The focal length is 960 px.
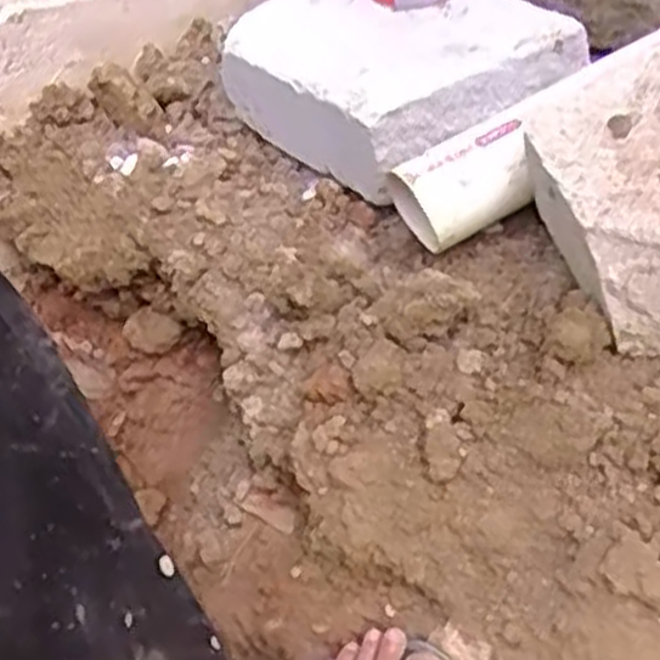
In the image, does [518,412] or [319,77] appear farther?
[319,77]

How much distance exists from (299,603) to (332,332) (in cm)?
20.5

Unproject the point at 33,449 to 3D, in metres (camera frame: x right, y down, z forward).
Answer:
(-0.132, 0.053, 0.431)

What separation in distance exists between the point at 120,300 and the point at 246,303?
179 mm

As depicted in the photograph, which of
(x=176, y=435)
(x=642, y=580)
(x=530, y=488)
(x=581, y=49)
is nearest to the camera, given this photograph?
(x=642, y=580)

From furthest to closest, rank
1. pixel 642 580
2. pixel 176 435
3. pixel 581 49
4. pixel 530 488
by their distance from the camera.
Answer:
1. pixel 176 435
2. pixel 581 49
3. pixel 530 488
4. pixel 642 580

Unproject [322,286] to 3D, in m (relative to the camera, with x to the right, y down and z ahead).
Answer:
(-0.006, -0.034, 0.746)

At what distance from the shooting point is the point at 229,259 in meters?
0.805

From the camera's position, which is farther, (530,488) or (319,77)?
(319,77)

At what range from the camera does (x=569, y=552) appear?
24.39 inches

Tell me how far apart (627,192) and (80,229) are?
0.510m

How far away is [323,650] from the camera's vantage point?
28.04 inches

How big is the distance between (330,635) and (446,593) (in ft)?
0.334

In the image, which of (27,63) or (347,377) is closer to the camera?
(347,377)

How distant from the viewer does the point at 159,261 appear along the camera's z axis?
83.3cm

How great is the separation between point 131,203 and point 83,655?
1.497 feet

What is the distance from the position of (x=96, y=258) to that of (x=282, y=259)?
0.192 m

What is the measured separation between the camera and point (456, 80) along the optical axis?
724 millimetres

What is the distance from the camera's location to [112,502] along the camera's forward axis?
1.533 ft

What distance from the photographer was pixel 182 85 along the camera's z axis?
3.043 ft

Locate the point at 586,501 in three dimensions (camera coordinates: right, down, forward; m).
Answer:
(0.166, 0.111, 0.622)

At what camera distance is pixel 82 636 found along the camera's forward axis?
47.0 cm

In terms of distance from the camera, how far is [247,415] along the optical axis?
77.6 cm
